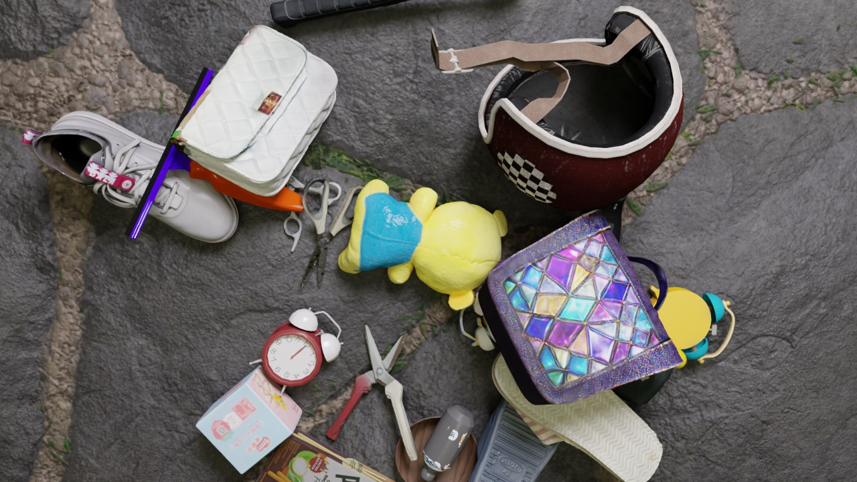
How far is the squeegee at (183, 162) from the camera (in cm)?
79.3
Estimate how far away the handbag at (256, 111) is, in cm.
75.6
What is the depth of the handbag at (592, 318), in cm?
76.0
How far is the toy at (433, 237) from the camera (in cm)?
82.0
